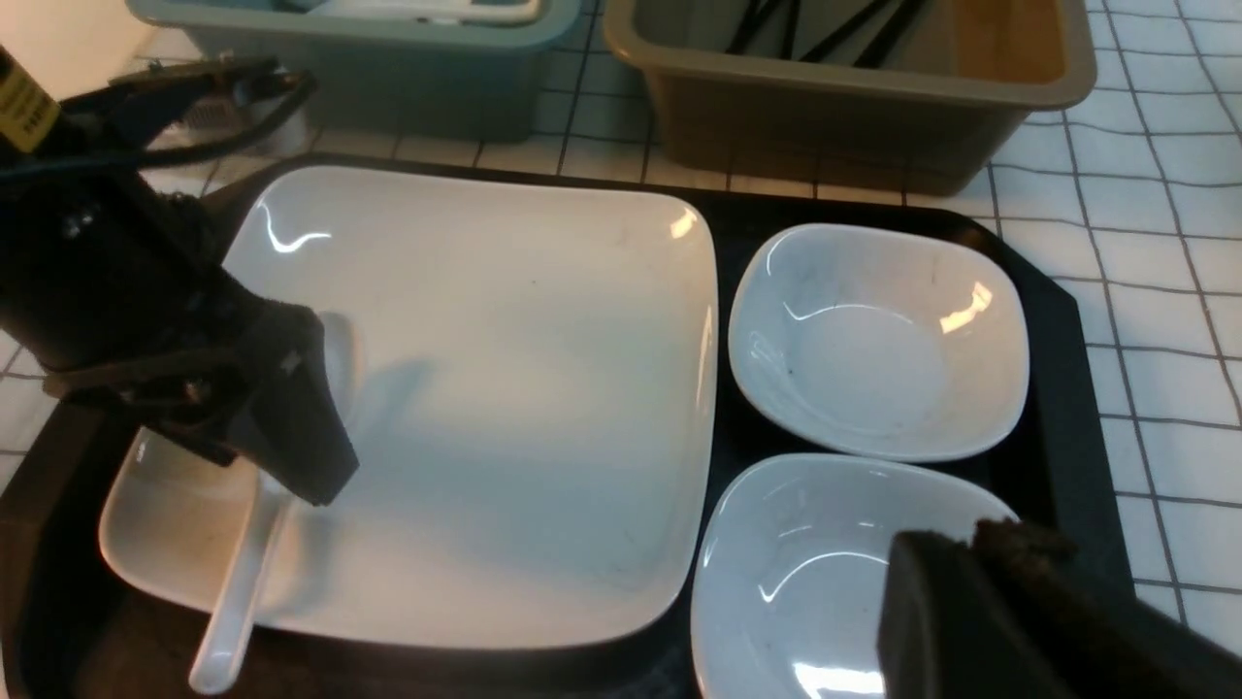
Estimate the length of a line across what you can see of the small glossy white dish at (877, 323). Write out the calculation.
Physical size ≈ 13.1 cm
Opposite edges: (731, 321), (1028, 366)
Size in pixels = √((1028 - 731)² + (366 - 321)²) = 300 px
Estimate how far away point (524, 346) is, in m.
0.429
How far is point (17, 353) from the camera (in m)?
0.436
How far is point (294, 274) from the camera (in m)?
0.447
